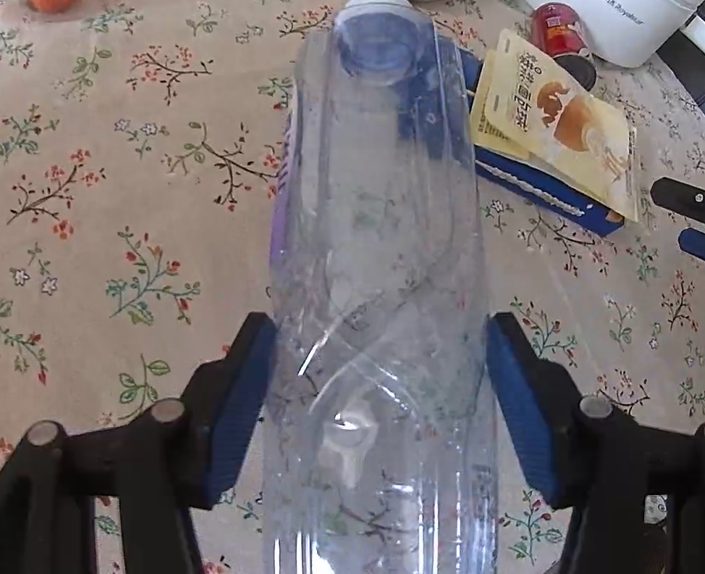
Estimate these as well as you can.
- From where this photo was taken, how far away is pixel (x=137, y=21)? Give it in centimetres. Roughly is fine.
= 24
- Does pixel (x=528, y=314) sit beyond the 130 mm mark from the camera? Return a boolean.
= True
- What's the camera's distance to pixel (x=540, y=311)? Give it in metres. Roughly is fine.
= 0.25
